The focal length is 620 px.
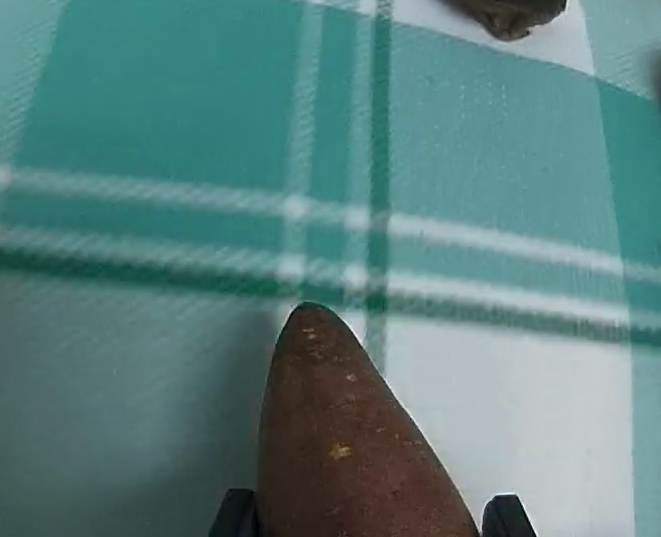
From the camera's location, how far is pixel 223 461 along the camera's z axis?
13.5cm

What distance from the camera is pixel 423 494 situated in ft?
0.308

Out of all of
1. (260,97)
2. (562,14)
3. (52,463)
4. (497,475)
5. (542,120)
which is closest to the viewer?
(52,463)

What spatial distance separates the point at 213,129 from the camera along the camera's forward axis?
16.4 cm

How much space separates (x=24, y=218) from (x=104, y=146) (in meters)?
0.028

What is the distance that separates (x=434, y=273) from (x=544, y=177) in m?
0.053

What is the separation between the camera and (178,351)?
14.1 centimetres

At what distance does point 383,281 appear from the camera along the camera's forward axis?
6.25 inches

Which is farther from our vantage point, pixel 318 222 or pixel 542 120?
pixel 542 120

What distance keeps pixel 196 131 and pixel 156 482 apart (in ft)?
0.296

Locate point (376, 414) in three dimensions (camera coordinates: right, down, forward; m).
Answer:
(0.008, 0.025, 0.104)

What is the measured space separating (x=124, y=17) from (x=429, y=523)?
161mm

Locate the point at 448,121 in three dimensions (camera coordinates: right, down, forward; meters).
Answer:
(0.035, -0.045, 0.182)

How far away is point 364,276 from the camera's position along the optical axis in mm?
158

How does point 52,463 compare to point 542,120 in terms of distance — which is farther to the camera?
point 542,120

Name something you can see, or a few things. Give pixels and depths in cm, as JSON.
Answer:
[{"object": "checked cloth", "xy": [175, 107], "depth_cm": 16.4}, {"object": "brown fruit", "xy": [367, 519], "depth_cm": 9.1}]

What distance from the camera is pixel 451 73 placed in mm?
190

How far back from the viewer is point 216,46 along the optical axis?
17.3 centimetres
